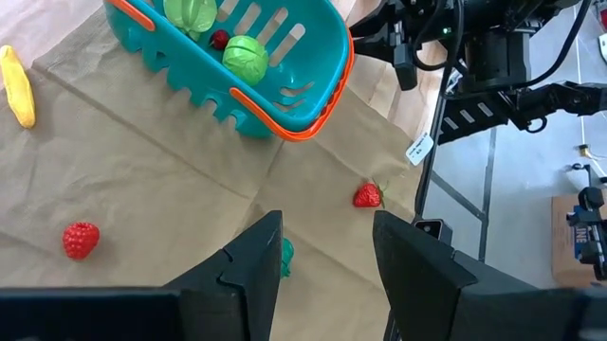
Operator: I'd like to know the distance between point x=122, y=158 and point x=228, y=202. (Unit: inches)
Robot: 4.0
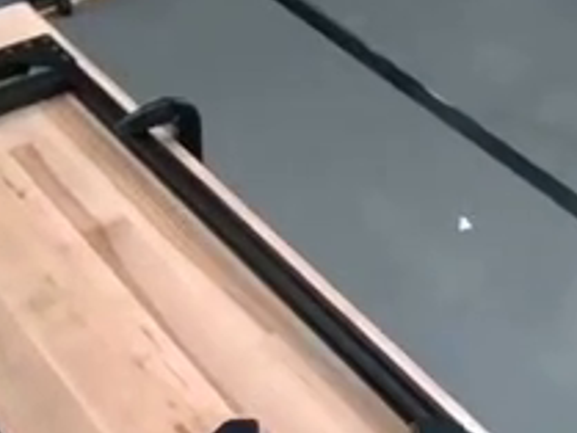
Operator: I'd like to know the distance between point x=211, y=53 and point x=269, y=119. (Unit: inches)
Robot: 15.0
